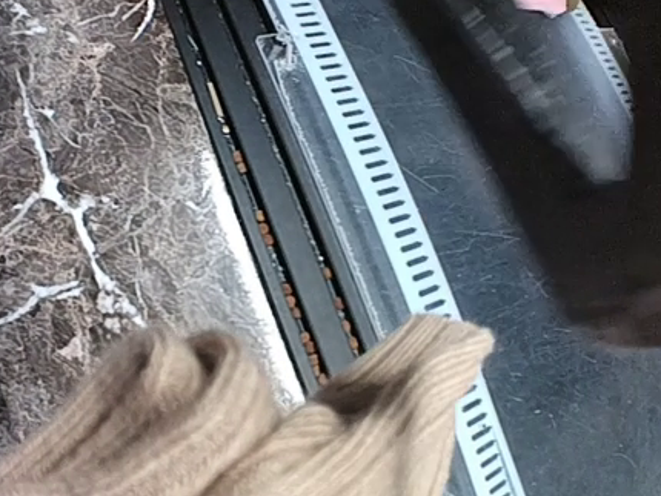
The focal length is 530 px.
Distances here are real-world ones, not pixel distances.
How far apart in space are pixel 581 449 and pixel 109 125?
0.432 meters

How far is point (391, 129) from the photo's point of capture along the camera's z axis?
0.396 meters

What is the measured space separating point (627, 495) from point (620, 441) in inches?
2.02

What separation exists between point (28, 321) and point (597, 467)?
17.25 inches

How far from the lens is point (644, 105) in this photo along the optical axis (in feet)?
0.134

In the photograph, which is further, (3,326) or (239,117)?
(239,117)

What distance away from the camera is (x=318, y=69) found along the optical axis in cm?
39.1

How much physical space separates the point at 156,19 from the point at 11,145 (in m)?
0.145

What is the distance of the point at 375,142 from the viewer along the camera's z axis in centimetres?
38.8

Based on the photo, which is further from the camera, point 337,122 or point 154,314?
point 337,122

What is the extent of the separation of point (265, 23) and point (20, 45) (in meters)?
0.188

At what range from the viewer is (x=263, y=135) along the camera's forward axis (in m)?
0.362

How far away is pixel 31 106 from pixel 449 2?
1.098 ft

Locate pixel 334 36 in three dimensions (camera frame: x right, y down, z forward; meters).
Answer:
(0.005, -0.173, 0.407)

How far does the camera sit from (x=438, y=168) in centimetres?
40.0

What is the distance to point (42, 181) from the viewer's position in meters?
0.301

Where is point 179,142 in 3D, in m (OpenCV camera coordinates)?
(-0.101, -0.072, 0.340)

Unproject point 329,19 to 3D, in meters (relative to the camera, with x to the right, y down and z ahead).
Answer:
(0.001, -0.190, 0.412)

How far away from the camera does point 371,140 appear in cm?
38.7

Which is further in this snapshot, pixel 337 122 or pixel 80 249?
pixel 337 122

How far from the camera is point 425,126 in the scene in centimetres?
40.8

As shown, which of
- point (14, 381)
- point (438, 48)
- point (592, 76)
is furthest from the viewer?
point (592, 76)

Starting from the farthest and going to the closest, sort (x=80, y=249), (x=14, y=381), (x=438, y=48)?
(x=80, y=249), (x=14, y=381), (x=438, y=48)
